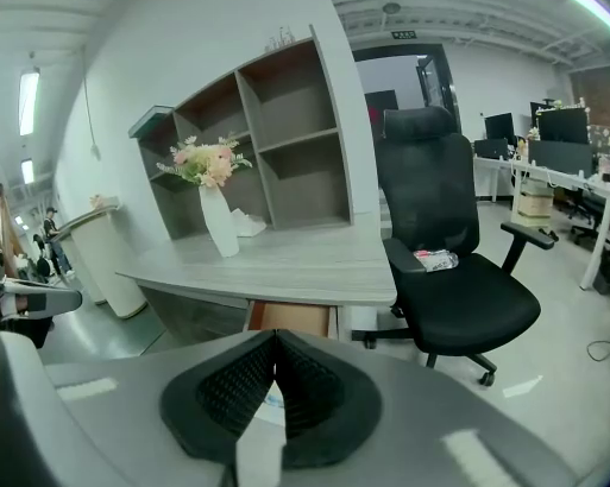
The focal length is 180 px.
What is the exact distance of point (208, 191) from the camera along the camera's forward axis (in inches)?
15.93

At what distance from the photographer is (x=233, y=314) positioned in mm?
820

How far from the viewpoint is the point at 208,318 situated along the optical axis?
0.823 metres

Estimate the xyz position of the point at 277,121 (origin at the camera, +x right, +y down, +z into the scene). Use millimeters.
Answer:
(-84, -425, 551)

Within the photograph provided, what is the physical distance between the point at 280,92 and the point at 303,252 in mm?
549

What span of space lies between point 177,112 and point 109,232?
921 millimetres

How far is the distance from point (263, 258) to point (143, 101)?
1101 mm

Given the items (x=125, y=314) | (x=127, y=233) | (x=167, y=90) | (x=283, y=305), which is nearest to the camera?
(x=283, y=305)

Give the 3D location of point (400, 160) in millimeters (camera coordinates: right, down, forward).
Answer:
(439, -369, 746)

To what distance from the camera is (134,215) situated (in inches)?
37.22

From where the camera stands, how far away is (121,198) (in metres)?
0.921

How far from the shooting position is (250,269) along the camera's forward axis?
0.392m

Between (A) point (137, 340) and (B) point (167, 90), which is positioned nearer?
(B) point (167, 90)

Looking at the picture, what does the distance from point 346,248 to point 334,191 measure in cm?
28.9

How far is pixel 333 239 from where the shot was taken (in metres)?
0.464

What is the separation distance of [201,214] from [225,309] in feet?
1.672

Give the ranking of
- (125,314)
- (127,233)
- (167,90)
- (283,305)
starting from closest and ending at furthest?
(283,305) < (167,90) < (125,314) < (127,233)

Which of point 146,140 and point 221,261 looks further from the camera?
point 146,140

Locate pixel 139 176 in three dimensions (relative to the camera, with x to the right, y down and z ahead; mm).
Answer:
(-994, -421, 786)

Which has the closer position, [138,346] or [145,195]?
[138,346]

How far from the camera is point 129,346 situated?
0.618 m

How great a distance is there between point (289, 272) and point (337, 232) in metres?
0.216

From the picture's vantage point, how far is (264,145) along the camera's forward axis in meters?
0.539
